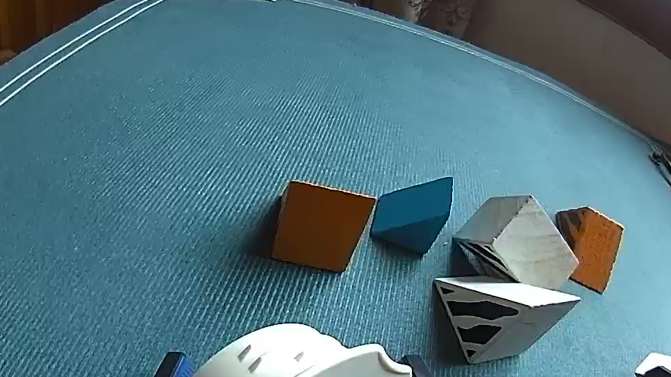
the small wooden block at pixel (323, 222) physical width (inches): 1.2
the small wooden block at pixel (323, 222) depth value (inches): 5.9
